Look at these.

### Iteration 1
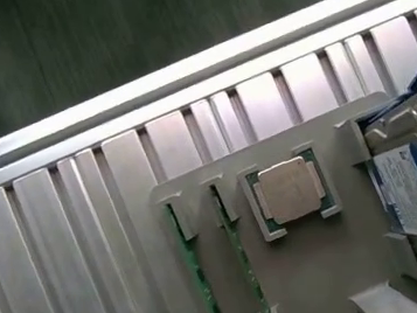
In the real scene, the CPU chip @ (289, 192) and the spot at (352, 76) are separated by 11.1 centimeters, point to point.
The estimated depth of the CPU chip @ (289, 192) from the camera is 34.5 centimeters.
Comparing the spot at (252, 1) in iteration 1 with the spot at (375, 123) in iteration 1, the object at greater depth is the spot at (252, 1) in iteration 1.

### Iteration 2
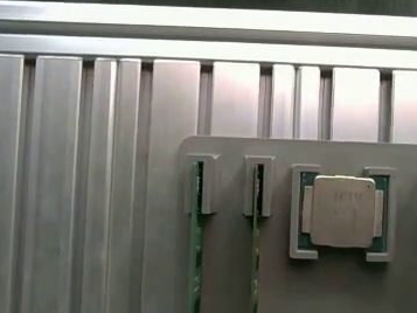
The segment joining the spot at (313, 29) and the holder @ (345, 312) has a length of 18.7 centimeters.
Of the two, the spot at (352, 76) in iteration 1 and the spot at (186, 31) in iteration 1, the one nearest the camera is the spot at (352, 76) in iteration 1.

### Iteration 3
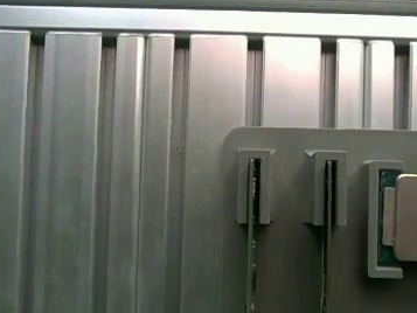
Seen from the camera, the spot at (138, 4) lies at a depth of 26.3 centimeters.
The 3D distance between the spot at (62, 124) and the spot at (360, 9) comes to 17.5 centimeters.

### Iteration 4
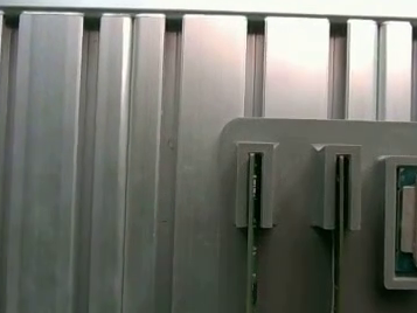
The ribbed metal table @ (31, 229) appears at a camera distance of 22.4 centimeters.
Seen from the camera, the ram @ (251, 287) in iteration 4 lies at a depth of 18.8 centimeters.
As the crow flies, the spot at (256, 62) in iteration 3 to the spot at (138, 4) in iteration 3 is 7.3 centimeters.
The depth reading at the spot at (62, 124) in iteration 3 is 25.8 centimeters.
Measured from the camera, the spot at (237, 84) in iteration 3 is 25.0 centimeters away.
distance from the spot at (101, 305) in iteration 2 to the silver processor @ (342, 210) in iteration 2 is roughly 16.8 centimeters
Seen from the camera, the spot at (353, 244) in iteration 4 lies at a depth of 20.3 centimeters.
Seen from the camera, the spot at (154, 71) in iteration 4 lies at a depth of 22.7 centimeters.
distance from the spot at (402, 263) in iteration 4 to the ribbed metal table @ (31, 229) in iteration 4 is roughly 17.2 centimeters
